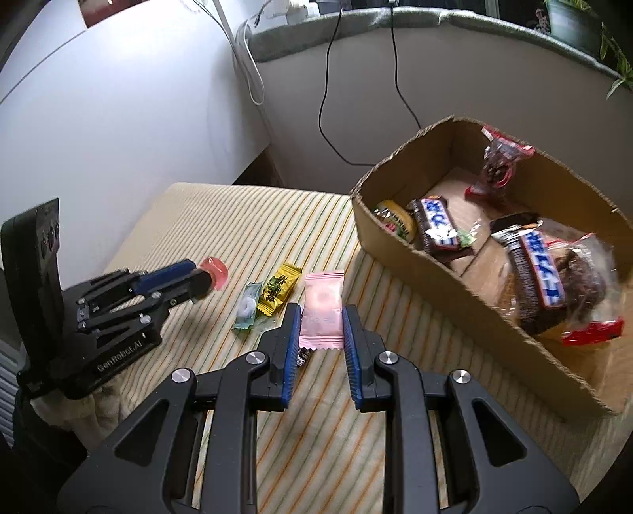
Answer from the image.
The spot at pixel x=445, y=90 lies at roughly 330mm from the camera.
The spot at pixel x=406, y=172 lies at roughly 190mm from the camera.
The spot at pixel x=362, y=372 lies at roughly 71mm from the camera.
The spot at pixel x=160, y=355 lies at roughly 185mm from the camera.
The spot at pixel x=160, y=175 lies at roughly 386mm from the camera.
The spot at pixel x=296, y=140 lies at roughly 583mm from the camera.
